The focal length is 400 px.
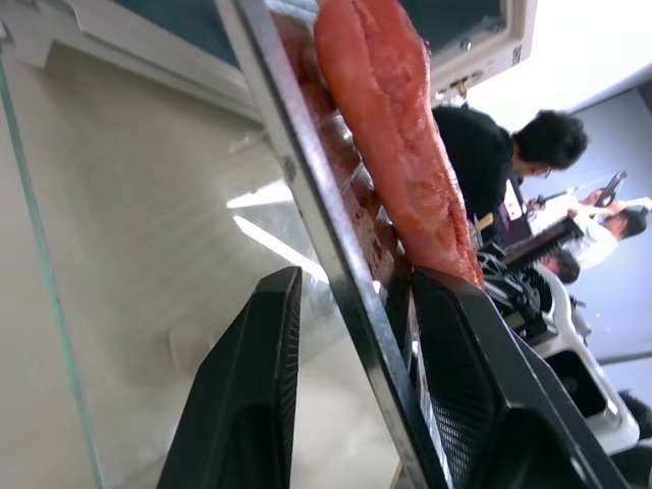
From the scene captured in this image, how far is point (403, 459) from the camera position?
0.237 feet

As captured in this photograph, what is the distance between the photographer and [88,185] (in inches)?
5.93

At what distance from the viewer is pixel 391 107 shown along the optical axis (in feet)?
0.292

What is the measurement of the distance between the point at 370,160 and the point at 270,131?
33 millimetres

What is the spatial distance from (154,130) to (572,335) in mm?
224

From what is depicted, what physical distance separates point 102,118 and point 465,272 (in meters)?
0.154

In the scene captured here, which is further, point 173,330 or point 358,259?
point 173,330

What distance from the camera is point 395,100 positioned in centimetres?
8.9

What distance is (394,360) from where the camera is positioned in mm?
71

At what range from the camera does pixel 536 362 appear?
2.60 inches

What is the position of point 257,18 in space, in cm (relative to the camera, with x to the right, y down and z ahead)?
(-1.2, -3.9, 6.8)

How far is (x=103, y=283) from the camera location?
144mm

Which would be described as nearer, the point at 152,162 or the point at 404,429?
the point at 404,429

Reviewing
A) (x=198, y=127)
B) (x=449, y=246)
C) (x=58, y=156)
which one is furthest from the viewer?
(x=198, y=127)

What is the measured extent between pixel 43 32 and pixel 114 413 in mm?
144

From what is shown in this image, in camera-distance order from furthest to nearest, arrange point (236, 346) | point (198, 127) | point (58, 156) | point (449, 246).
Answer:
1. point (198, 127)
2. point (58, 156)
3. point (449, 246)
4. point (236, 346)

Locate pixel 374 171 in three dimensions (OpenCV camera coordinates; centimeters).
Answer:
(1.2, -1.8, 9.6)

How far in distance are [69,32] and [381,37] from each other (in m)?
0.141

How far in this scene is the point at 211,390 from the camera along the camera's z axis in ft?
0.203

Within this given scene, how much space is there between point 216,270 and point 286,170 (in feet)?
0.440

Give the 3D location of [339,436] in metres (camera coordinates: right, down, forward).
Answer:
(0.008, 0.112, 0.235)

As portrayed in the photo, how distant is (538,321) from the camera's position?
0.672ft

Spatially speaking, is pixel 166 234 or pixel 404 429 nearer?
pixel 404 429
